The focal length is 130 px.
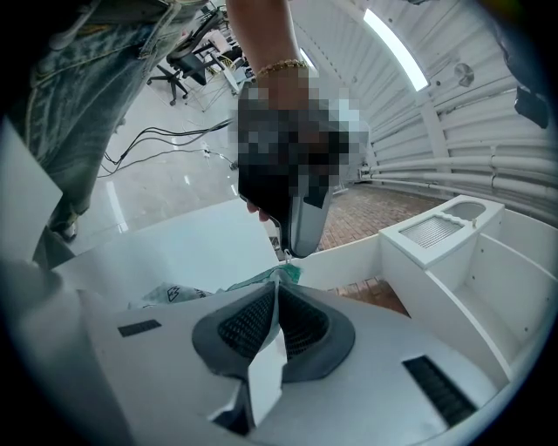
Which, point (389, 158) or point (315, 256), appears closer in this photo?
point (315, 256)

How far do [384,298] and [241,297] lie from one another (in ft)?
2.488

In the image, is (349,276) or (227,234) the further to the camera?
(349,276)

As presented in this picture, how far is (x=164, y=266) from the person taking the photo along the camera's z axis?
167 mm

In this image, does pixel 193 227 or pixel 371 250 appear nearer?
pixel 193 227

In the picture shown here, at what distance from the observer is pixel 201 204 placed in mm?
1271

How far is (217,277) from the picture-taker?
0.266 m

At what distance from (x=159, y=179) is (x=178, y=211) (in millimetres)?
321

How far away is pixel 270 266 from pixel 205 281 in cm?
34.0

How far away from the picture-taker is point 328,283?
62.5cm

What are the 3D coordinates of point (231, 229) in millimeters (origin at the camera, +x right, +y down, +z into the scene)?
(-140, 33, 375)

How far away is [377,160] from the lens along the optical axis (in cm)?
254.9

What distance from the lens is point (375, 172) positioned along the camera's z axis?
2.282 metres

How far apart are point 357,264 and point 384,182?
2.496 m

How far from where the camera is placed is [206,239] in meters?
0.274

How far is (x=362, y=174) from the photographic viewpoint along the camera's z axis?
291.2 cm

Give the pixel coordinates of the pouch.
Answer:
[173,294]

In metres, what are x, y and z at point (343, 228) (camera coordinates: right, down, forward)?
(0.723, 0.113, 1.378)
